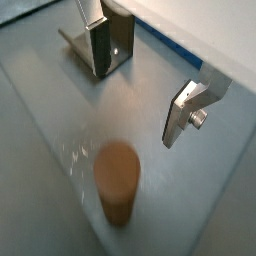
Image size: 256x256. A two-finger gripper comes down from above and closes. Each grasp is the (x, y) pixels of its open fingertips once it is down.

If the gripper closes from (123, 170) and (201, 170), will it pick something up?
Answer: No

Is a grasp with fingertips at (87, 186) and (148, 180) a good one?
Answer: Yes

